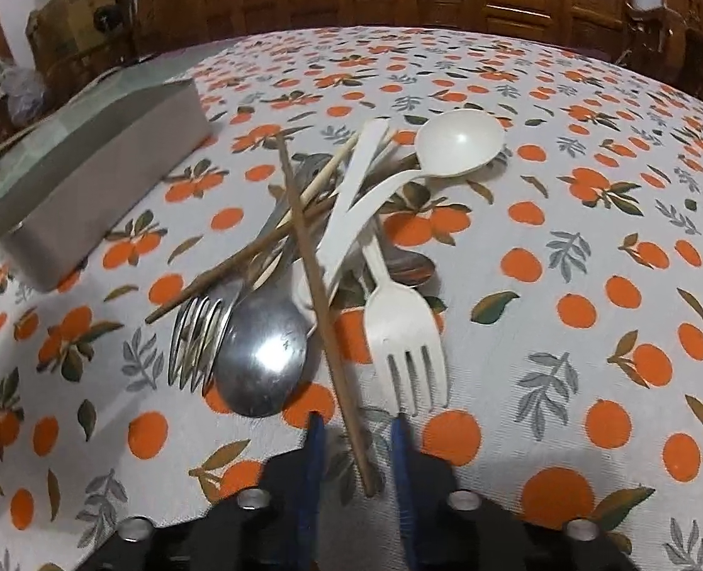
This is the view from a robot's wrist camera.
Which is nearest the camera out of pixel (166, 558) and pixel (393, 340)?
pixel (166, 558)

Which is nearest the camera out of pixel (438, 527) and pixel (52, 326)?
pixel (438, 527)

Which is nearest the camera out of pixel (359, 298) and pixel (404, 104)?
pixel (359, 298)

